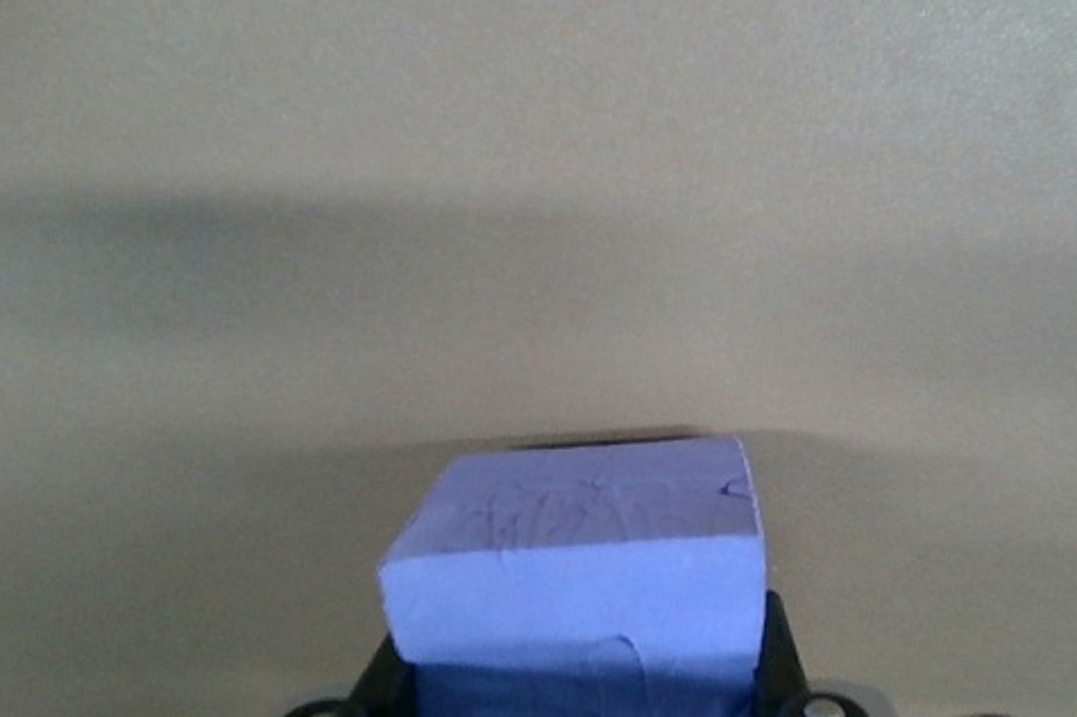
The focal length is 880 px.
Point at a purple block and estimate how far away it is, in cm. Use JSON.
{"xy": [574, 591], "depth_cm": 12.6}
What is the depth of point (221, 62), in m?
0.177
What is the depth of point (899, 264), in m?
0.186
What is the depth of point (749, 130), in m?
0.179
